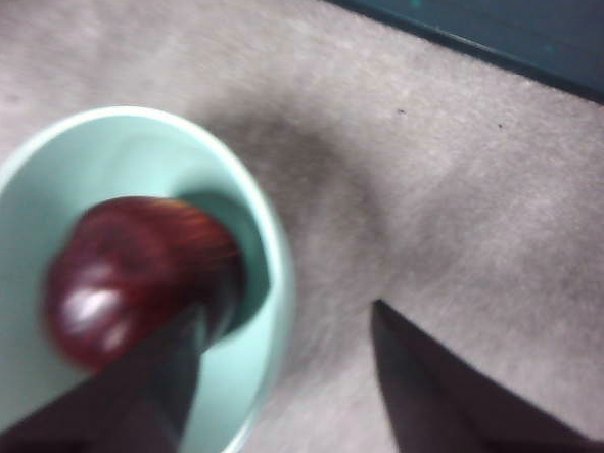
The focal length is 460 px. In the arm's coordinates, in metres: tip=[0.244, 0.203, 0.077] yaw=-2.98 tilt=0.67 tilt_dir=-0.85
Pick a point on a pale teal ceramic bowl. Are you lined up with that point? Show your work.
Pale teal ceramic bowl: at (103, 153)
Going straight down, the gripper lands at: (288, 316)
Error right in the image ≈ -0.076 m
Error up in the image ≈ 0.055 m
Image right, in the arm's axes = (cos(yaw), sin(yaw)) = (cos(-2.98), sin(-2.98)) = (-0.987, -0.161)
Image up, in the arm's axes = (-sin(yaw), cos(yaw)) = (0.161, -0.987)
Move = error right × image right + error up × image up = -0.076 × (-0.987, -0.161) + 0.055 × (0.161, -0.987) = (0.084, -0.042) m
New position = tip + move = (0.244, 0.203) + (0.084, -0.042) = (0.328, 0.161) m
Length of the move = √(0.084² + (-0.042)²) = 0.094 m
Lined up (within 0.02 m)? 0.094 ≥ 0.02, so no
